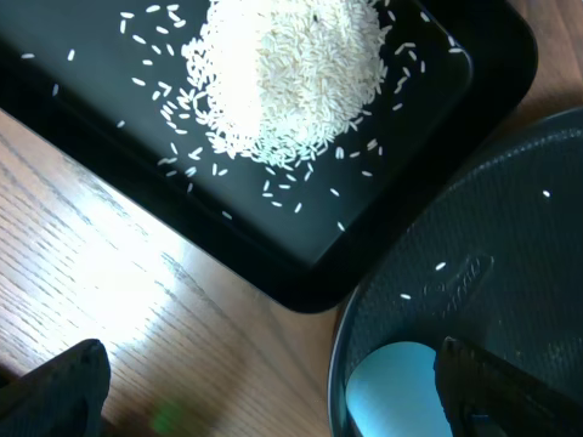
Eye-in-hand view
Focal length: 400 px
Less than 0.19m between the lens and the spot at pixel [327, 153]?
Nope.
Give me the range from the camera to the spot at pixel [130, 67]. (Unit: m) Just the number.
0.209
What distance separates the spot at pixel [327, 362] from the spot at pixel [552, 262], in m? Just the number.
0.169
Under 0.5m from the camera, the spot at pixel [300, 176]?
Yep.
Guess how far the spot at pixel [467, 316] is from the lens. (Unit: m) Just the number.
0.279
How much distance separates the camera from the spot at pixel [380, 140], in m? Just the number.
0.238
